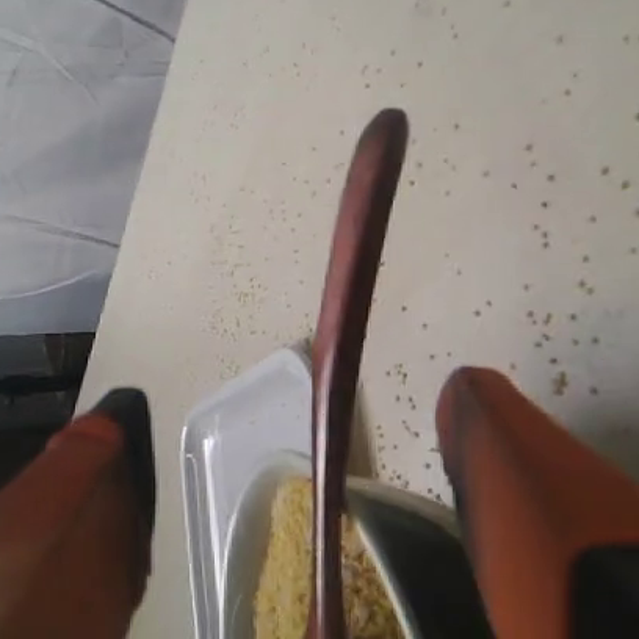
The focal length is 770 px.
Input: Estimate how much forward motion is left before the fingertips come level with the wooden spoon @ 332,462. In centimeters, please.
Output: 2.0 centimeters
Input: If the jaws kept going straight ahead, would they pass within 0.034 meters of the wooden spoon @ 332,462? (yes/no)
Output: Yes
